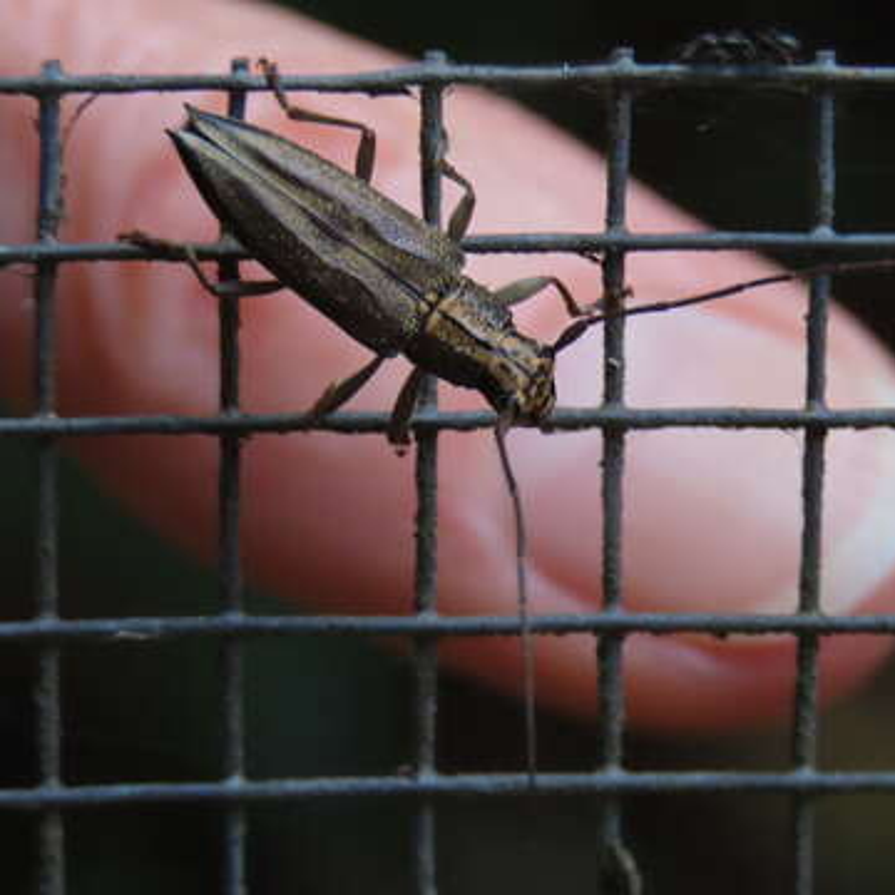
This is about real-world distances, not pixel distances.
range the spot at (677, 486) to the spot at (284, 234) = 2 centimeters
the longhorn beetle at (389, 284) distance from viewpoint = 8 centimeters
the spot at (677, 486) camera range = 9 centimeters
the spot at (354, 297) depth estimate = 8 centimeters
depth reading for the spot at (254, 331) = 9 centimeters
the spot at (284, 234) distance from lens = 7 centimeters
